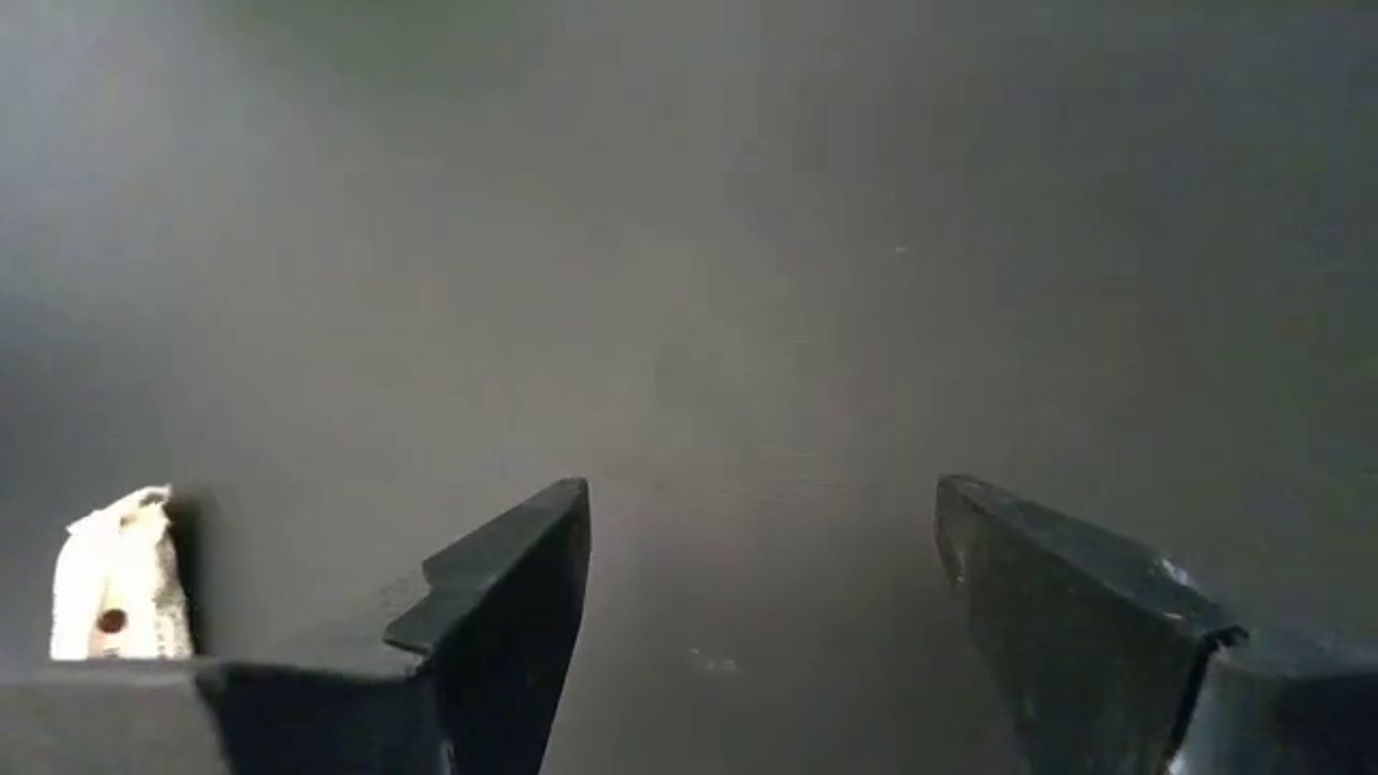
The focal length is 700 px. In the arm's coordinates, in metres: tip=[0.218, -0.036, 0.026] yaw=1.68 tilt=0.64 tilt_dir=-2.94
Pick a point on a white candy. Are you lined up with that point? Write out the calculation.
White candy: at (119, 603)
Where the gripper would land if it went straight down: (756, 536)
Error right in the image ≈ -0.129 m
Error up in the image ≈ -0.014 m
Image right, in the arm's axes = (cos(yaw), sin(yaw)) = (cos(1.68), sin(1.68)) = (-0.109, 0.994)
Image up, in the arm's axes = (-sin(yaw), cos(yaw)) = (-0.994, -0.109)
Move = error right × image right + error up × image up = -0.129 × (-0.109, 0.994) + (-0.014) × (-0.994, -0.109) = (0.028, -0.127) m
New position = tip + move = (0.218, -0.036) + (0.028, -0.127) = (0.246, -0.163) m
Distance to move = √(0.028² + (-0.127)²) = 0.130 m
Lined up (within 0.02 m)? 0.130 ≥ 0.02, so no
